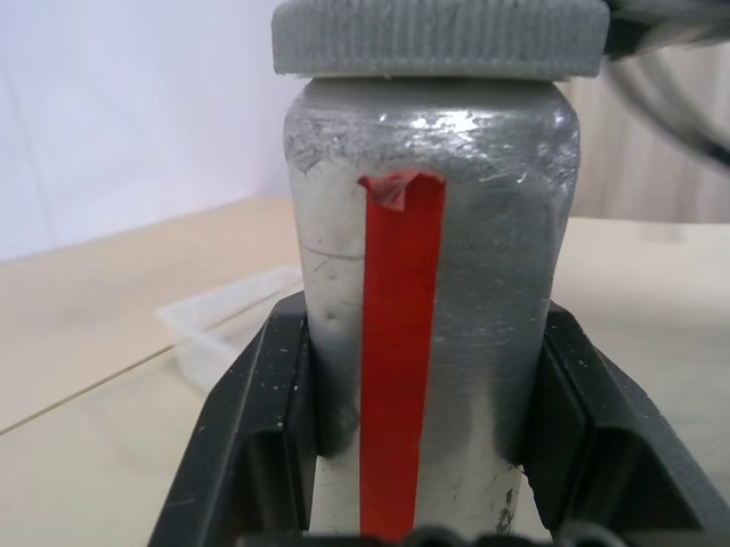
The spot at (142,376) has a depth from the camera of 275 millimeters.
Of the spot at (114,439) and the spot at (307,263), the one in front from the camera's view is the spot at (307,263).
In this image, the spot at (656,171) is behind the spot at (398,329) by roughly 676 millimeters.
